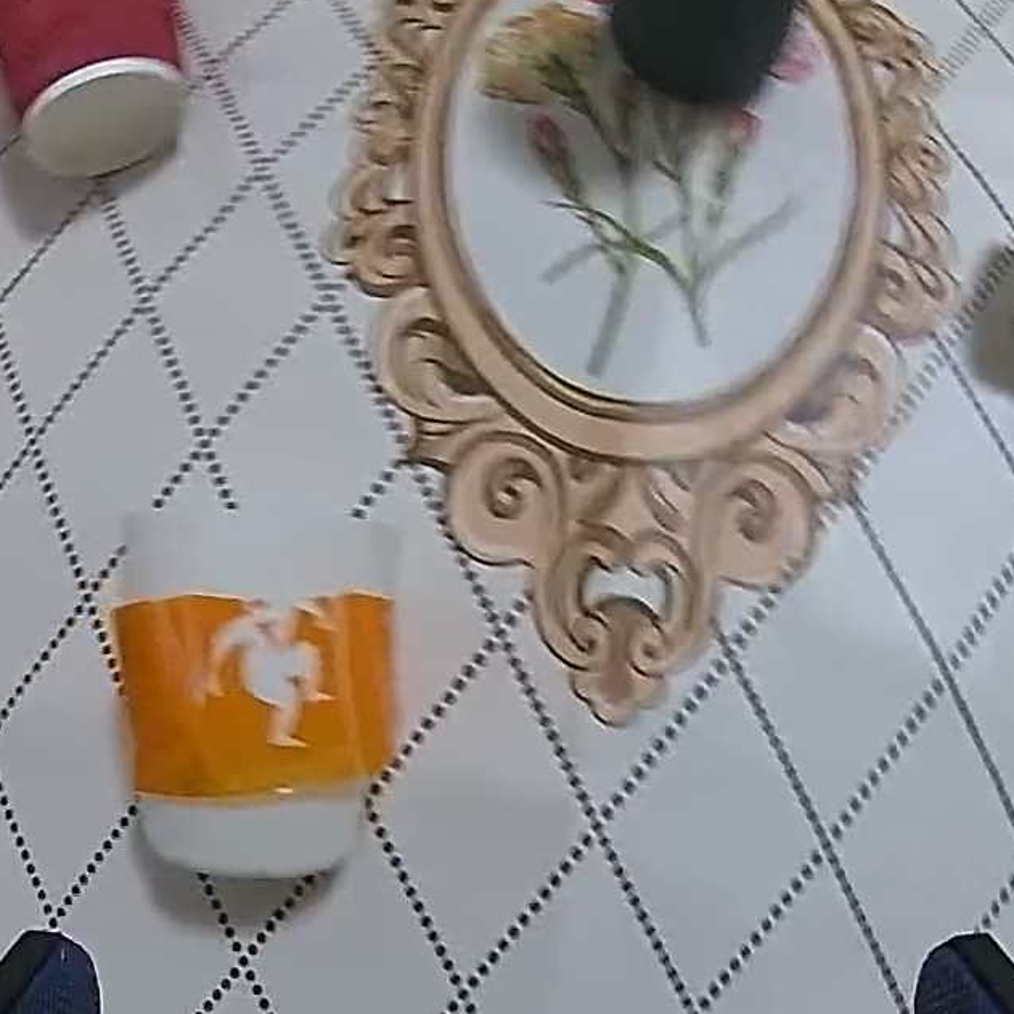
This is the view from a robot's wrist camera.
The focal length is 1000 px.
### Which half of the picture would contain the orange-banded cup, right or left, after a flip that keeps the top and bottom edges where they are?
right

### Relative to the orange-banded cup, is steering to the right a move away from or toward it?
away from

